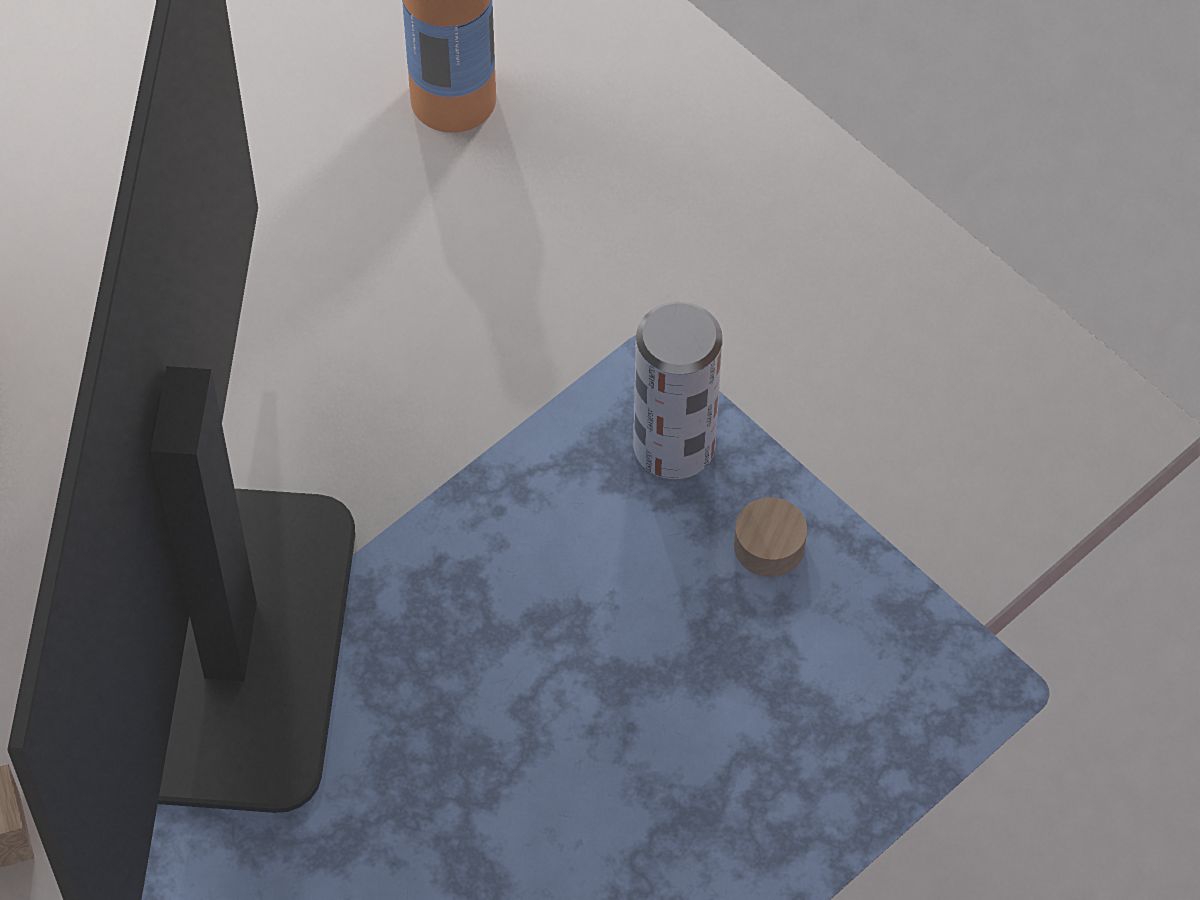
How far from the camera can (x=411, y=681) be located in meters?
1.89

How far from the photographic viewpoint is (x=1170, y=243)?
9.880 feet

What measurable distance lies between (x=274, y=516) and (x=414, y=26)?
1.133ft

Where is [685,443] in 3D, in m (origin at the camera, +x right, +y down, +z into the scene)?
(0.054, -0.004, 1.927)

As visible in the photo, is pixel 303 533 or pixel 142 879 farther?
pixel 303 533

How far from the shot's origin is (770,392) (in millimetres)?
2005

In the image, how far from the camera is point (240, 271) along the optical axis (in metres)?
1.92

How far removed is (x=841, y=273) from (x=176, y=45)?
0.57m

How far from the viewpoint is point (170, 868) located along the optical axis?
182.8 centimetres

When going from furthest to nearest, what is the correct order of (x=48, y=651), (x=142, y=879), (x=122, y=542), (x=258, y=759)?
(x=258, y=759) > (x=142, y=879) > (x=122, y=542) > (x=48, y=651)

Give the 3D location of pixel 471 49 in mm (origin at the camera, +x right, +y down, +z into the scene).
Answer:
(-86, -268, 2043)

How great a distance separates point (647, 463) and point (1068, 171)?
121.5cm

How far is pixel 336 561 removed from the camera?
192.6 centimetres

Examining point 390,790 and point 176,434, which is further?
point 390,790

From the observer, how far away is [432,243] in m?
2.07

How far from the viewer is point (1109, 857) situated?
2.67 m

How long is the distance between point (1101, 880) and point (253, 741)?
1048 mm
